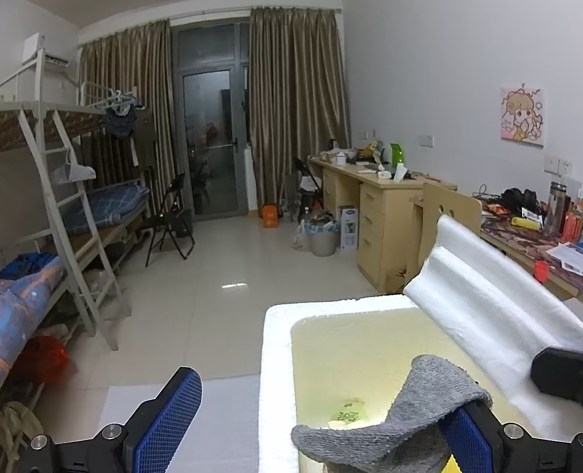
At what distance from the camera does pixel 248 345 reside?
1.483 m

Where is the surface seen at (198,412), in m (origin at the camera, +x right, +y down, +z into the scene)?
(-0.113, 0.199, 0.287)

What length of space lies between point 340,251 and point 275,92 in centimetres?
207.9

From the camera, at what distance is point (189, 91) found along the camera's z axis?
3.222 metres

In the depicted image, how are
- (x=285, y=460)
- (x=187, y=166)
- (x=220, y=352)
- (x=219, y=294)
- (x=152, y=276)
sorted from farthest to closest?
(x=187, y=166)
(x=152, y=276)
(x=219, y=294)
(x=220, y=352)
(x=285, y=460)

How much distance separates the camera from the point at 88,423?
0.919m

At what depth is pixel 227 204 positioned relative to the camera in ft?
12.335

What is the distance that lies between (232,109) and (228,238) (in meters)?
1.642

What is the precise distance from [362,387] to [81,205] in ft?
10.747

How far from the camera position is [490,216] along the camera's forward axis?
99.6 centimetres

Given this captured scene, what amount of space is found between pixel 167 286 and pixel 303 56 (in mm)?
2971

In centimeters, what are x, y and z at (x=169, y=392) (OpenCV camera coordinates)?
(-4.4, 5.3, 8.7)

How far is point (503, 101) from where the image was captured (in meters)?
1.185

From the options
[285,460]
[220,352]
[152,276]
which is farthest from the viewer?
[152,276]

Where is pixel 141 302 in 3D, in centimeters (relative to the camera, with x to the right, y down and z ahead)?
(-111.3, 44.4, 193.7)

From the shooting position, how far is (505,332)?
0.275 feet

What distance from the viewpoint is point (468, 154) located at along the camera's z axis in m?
1.565

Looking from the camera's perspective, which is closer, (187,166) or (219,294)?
(219,294)

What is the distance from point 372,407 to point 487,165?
1.685 m

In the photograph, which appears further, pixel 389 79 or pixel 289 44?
pixel 289 44

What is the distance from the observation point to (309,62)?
3.173 metres

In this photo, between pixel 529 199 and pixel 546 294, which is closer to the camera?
pixel 546 294

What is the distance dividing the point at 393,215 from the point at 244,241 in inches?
65.53
